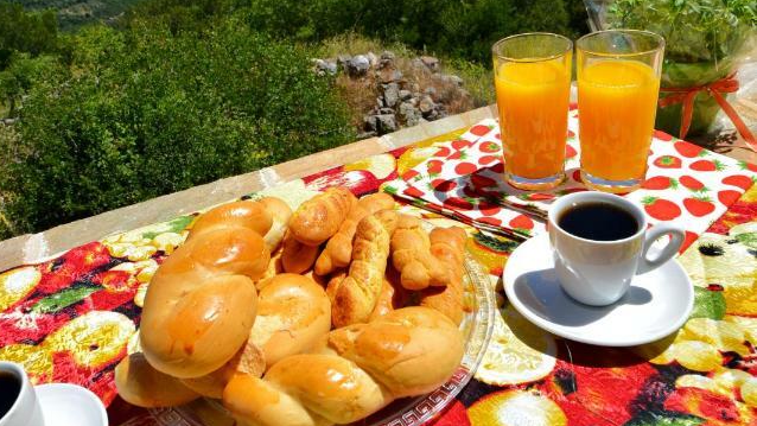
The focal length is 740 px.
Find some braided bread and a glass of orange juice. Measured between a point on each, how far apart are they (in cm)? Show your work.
Braided bread: pixel (345, 377), depth ≈ 43.1 cm
Glass of orange juice: pixel (617, 105), depth ≈ 68.3 cm
Gap in the image plane ≈ 30.9 cm
Depth gap = 68.3 - 43.1 = 25.2 cm
Total distance = sqrt(gap in the image plane^2 + depth gap^2) = sqrt(30.9^2 + 25.2^2) = 39.9 cm
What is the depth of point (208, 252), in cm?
48.5
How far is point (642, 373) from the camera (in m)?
0.498
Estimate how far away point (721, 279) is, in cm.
57.3
